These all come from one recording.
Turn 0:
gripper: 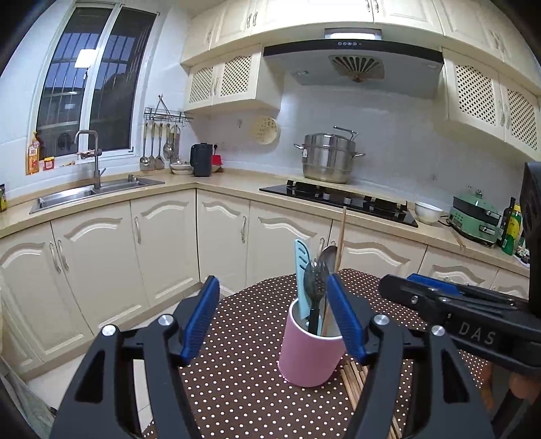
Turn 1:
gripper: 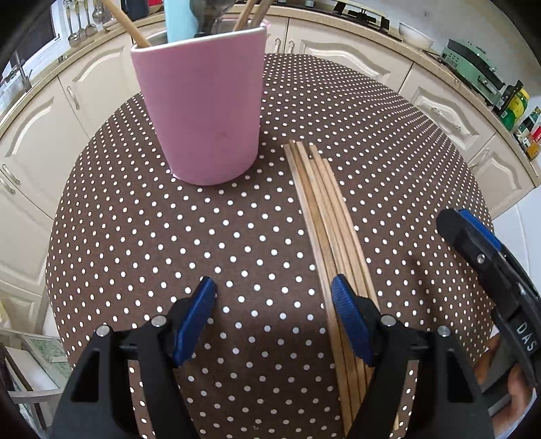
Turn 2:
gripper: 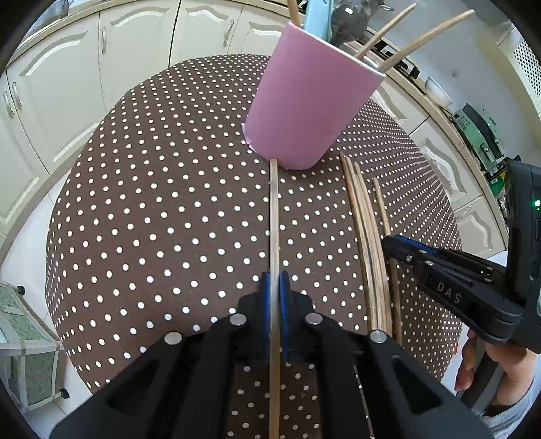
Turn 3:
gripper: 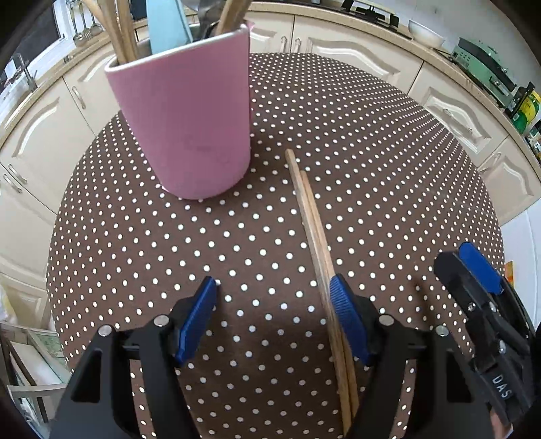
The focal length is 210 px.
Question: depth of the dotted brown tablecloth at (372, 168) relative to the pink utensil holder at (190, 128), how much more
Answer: Roughly 0.081 metres

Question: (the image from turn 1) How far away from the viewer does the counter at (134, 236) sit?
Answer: Roughly 0.125 metres

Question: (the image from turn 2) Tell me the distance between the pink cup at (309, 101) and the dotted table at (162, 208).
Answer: Roughly 0.111 metres

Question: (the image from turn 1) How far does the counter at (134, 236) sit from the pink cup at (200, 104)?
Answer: Roughly 0.099 metres

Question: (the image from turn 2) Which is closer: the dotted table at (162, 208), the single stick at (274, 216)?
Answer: The dotted table

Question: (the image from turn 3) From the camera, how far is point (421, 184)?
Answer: Roughly 0.166 metres

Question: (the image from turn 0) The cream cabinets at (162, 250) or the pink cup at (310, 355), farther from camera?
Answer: The cream cabinets

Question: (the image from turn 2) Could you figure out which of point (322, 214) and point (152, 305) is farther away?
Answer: Point (322, 214)

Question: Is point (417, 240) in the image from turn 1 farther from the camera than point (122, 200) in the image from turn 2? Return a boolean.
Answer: True

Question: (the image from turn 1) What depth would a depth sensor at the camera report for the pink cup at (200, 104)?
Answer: Roughly 0.090 metres

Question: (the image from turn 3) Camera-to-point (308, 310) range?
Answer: Roughly 0.117 metres

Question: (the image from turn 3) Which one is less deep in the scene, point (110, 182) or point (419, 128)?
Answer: Point (110, 182)

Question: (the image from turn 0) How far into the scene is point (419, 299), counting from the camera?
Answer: Roughly 0.105 metres

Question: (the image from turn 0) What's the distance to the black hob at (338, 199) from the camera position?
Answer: Roughly 0.884 metres

